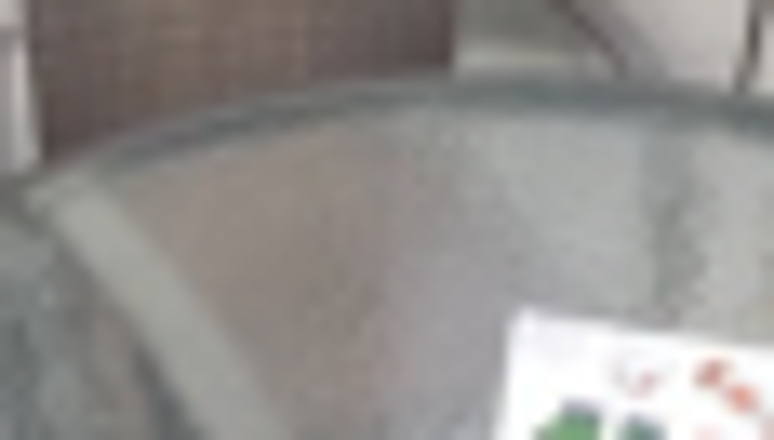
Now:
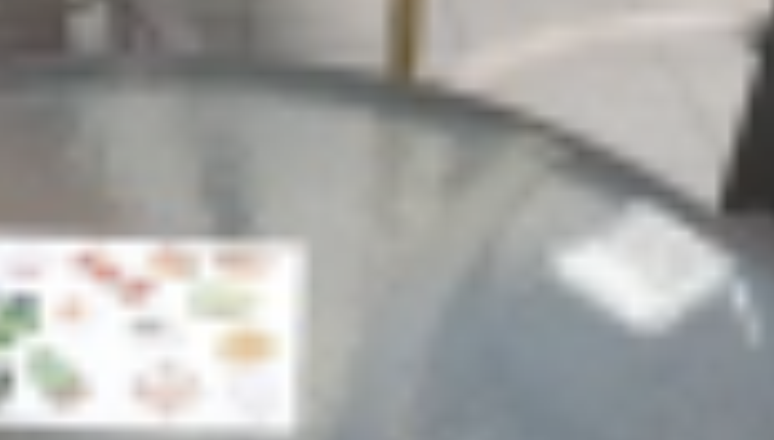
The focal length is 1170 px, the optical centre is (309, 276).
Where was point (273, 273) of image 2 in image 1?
out of view
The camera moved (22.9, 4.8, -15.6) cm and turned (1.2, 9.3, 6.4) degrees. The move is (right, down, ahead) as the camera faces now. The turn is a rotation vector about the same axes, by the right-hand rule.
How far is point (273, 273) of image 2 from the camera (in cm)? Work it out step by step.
In image 1: out of view, so can't triangulate
Estimated depth ≈ 67.2 cm
